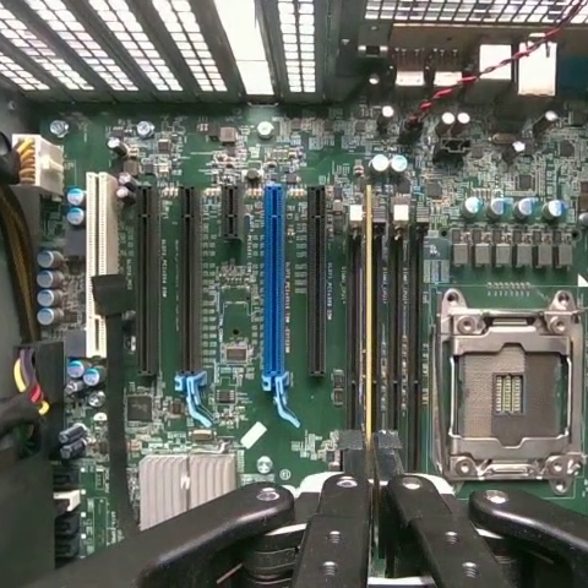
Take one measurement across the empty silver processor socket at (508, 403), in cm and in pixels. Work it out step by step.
Physical span: about 8.3 cm
Edges: (508, 311), (508, 479)
Span in the image = 479 - 311 = 168 px
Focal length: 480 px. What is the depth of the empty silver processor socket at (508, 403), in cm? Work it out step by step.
Distance = focal length * physical span / span in the image = 480 * 8.3 / 168 = 23.7 cm
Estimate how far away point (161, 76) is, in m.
0.208
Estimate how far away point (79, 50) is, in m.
0.186
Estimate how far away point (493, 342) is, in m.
0.235
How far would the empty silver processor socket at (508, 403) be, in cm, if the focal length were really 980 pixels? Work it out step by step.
Distance = focal length * physical span / span in the image = 980 * 8.3 / 168 = 48.4 cm
